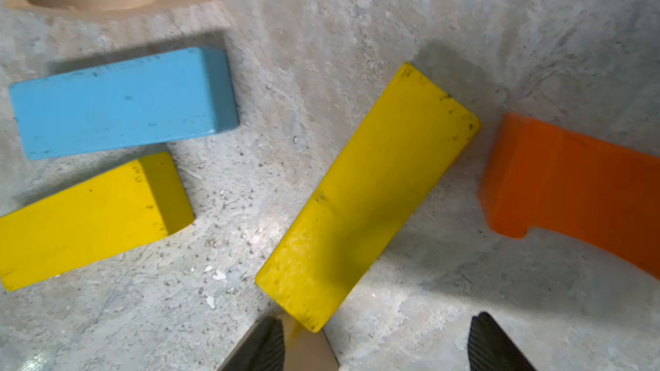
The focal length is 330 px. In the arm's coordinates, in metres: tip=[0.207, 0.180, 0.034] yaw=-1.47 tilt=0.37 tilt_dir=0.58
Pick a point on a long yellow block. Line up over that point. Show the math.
Long yellow block: at (417, 129)
Where the gripper would land: (382, 274)
Error right in the image ≈ 0.012 m
Error up in the image ≈ 0.054 m
Image right, in the arm's axes = (cos(yaw), sin(yaw)) = (cos(-1.47), sin(-1.47)) = (0.101, -0.995)
Image up, in the arm's axes = (-sin(yaw), cos(yaw)) = (0.995, 0.101)
Move = error right × image right + error up × image up = 0.012 × (0.101, -0.995) + 0.054 × (0.995, 0.101) = (0.055, -0.006) m
New position = tip + move = (0.207, 0.180) + (0.055, -0.006) = (0.262, 0.174) m
Distance to move = √(0.055² + (-0.006)²) = 0.055 m
Already lined up (within 0.02 m)? 0.055 ≥ 0.02, so no
